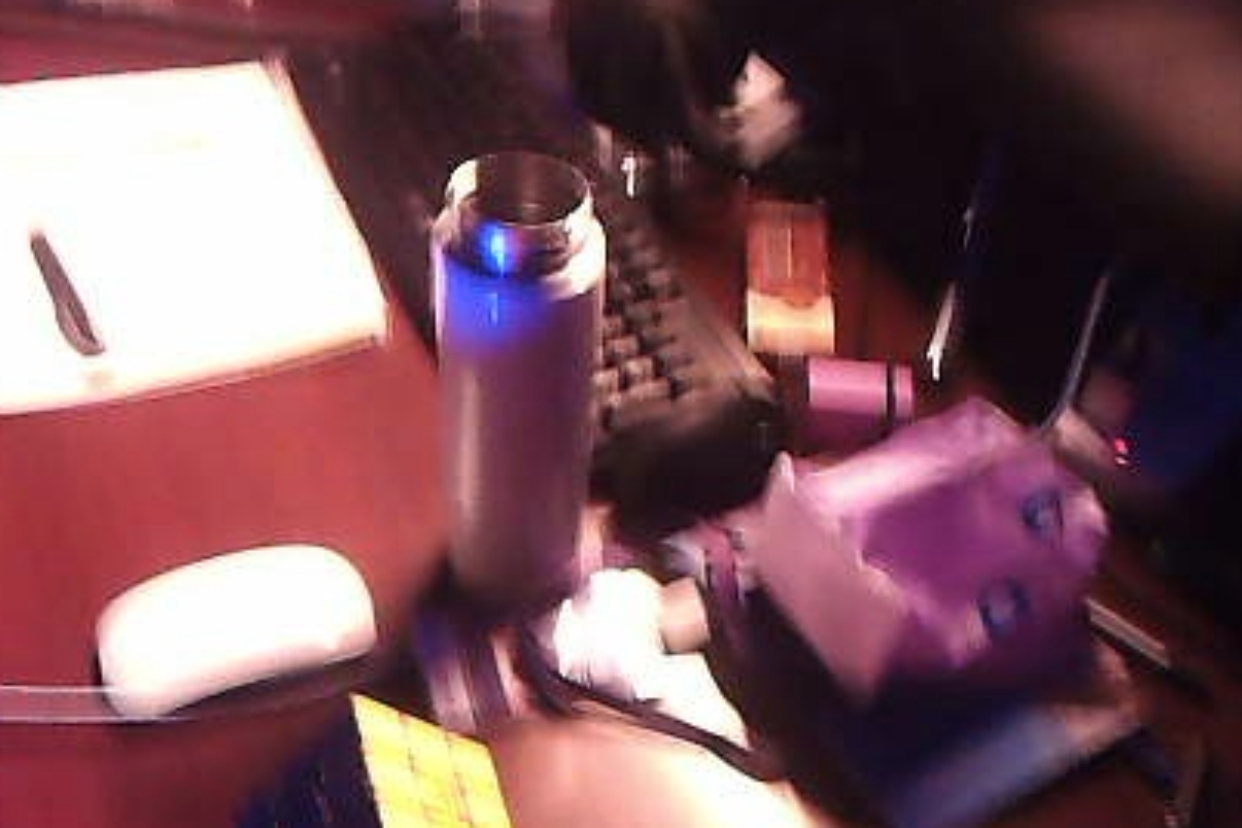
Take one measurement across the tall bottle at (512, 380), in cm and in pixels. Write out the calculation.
Physical span: about 6.2 cm
Edge pixels: (440, 380), (591, 380)
Apparent span = 591 - 440 = 151 px
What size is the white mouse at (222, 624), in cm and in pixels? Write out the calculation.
Physical span: about 11.5 cm
Edge pixels: (99, 661), (362, 583)
Apparent span = sqrt((362 - 99)^2 + (661 - 583)^2) = 274 px
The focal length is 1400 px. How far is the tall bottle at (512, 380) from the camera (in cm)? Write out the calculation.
Depth = focal length * physical span / apparent span = 1400 * 6.2 / 151 = 57.5 cm
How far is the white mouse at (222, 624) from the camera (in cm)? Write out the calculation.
Depth = focal length * physical span / apparent span = 1400 * 11.5 / 274 = 58.8 cm
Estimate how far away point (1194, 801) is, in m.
0.60
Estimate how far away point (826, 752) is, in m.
0.60
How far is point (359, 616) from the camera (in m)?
0.63
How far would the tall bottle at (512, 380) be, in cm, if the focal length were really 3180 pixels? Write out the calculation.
Depth = focal length * physical span / apparent span = 3180 * 6.2 / 151 = 130.6 cm
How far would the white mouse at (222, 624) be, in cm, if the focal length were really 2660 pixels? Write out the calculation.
Depth = focal length * physical span / apparent span = 2660 * 11.5 / 274 = 111.6 cm
